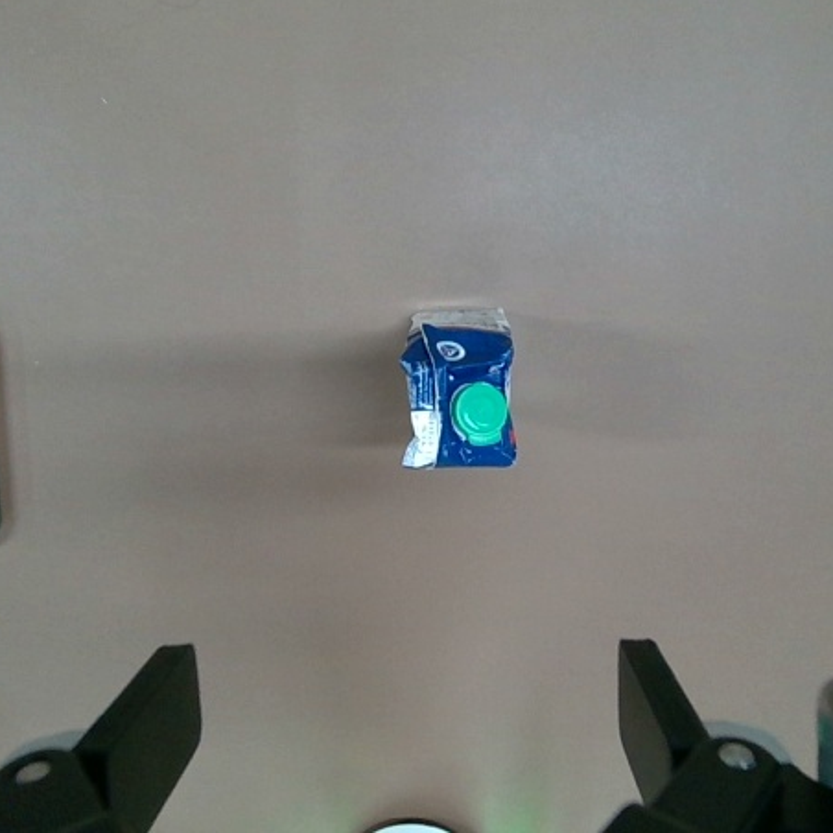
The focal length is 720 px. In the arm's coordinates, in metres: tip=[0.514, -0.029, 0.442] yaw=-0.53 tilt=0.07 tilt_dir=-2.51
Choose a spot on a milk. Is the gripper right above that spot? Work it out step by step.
Milk: pixel (465, 411)
Spot straight below the gripper: (445, 420)
Gap right in the image ≈ 0.011 m
Gap up in the image ≈ 0.005 m
Image right, in the arm's axes = (cos(yaw), sin(yaw)) = (cos(-0.53), sin(-0.53)) = (0.863, -0.506)
Image up, in the arm's axes = (-sin(yaw), cos(yaw)) = (0.506, 0.863)
Move = gap right · image right + gap up · image up = 0.011 · (0.863, -0.506) + 0.005 · (0.506, 0.863) = (0.012, -0.001) m
New position = tip + move = (0.514, -0.029) + (0.012, -0.001) = (0.526, -0.030) m
Length of the move = √(0.012² + (-0.001)²) = 0.012 m
Lined up (within 0.02 m)? 0.012 < 0.02, so yes
